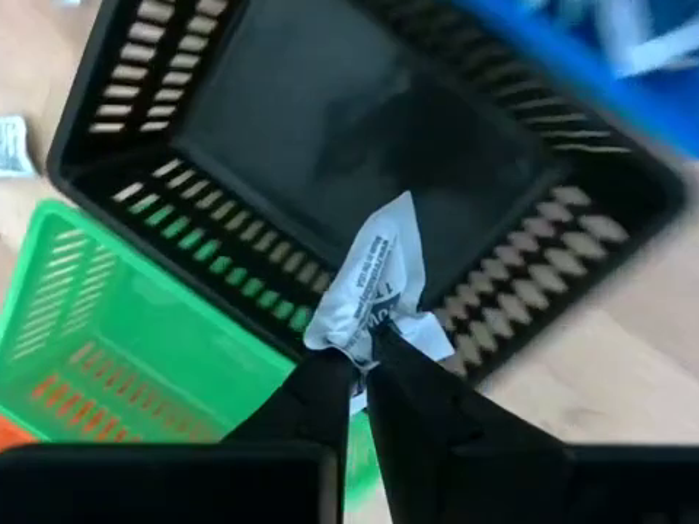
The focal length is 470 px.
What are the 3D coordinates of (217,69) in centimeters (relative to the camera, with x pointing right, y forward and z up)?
(-5.0, 17.3, 7.2)

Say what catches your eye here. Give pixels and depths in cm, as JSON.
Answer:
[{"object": "black bin", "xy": [275, 131], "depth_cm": 17.9}]

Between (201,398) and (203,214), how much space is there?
0.370 ft

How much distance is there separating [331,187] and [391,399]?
118 mm

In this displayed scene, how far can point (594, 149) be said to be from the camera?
136 millimetres

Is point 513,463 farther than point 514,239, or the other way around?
point 514,239

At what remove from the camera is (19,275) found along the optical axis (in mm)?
159

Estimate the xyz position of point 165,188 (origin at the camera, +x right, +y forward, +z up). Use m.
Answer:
(-0.069, 0.171, 0.027)

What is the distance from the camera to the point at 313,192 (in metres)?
0.19

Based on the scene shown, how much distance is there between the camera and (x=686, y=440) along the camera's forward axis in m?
0.20

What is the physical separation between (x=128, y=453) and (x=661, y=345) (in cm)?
20.6

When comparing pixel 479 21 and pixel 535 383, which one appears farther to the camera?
pixel 535 383

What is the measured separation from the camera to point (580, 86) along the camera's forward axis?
0.369ft

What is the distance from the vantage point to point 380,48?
0.16m

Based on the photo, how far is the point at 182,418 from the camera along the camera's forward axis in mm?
236

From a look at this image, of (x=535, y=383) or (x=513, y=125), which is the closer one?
(x=513, y=125)

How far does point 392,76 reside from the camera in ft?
0.54

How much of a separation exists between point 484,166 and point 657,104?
6.4 centimetres
